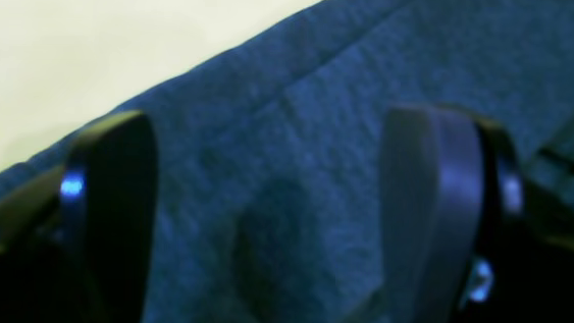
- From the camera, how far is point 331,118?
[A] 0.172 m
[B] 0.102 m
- A
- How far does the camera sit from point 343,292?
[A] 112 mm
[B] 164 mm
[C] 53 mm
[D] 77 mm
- B
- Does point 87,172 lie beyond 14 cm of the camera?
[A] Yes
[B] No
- B
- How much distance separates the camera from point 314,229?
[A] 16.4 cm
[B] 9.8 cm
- A
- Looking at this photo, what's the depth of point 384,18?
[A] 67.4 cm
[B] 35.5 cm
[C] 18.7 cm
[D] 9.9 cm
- C
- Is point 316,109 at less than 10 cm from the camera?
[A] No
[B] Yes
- A
